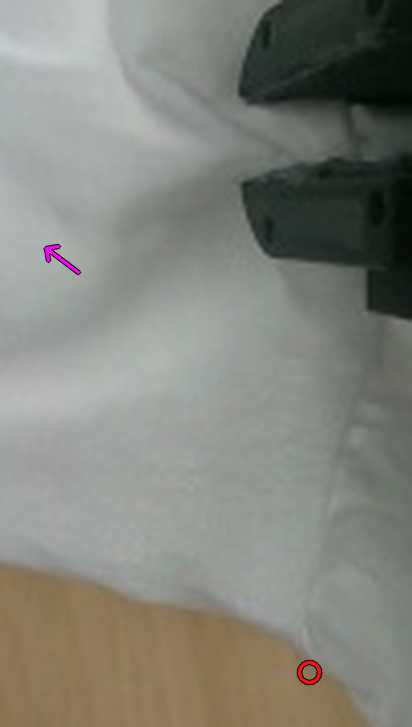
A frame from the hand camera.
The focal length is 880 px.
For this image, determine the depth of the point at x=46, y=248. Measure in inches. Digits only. 5
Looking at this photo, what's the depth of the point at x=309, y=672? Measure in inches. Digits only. 5
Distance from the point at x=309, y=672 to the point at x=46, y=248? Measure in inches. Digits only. 3
